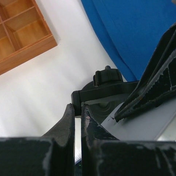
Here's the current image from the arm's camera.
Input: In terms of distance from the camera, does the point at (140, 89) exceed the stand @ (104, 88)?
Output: no
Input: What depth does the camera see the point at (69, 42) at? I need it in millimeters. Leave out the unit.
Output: 385
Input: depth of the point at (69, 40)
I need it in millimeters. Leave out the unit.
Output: 386
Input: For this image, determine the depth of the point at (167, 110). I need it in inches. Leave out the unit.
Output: 3.2
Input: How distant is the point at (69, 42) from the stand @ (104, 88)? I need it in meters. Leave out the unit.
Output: 0.270
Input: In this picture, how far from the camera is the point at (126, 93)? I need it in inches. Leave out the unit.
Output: 5.8
